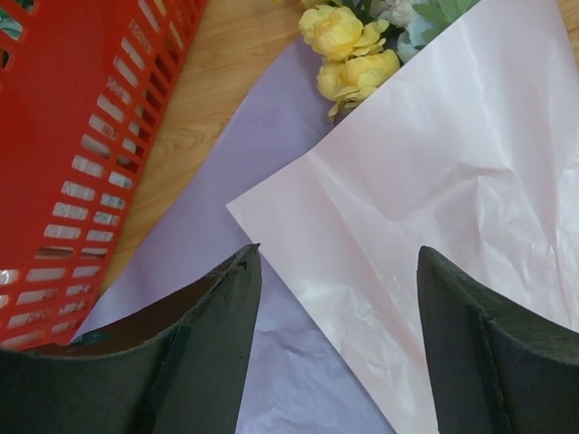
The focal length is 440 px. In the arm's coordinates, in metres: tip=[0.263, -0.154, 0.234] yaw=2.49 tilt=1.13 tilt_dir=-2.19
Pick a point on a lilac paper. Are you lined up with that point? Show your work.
Lilac paper: at (306, 403)
Where the gripper would land if lowered straight down: (352, 287)
Error right in the picture ≈ -0.033 m
Error up in the picture ≈ -0.088 m
Picture right, in the arm's axes = (cos(yaw), sin(yaw)) = (cos(2.49), sin(2.49)) = (-0.795, 0.606)
Picture up, in the arm's axes = (-sin(yaw), cos(yaw)) = (-0.606, -0.795)
Move = error right · picture right + error up · picture up = -0.033 · (-0.795, 0.606) + (-0.088) · (-0.606, -0.795) = (0.080, 0.050) m
Target = tip + move = (0.263, -0.154) + (0.080, 0.050) = (0.343, -0.104) m
Distance to move = √(0.080² + 0.050²) = 0.094 m
Lined up (within 0.02 m)? 0.094 ≥ 0.02, so no
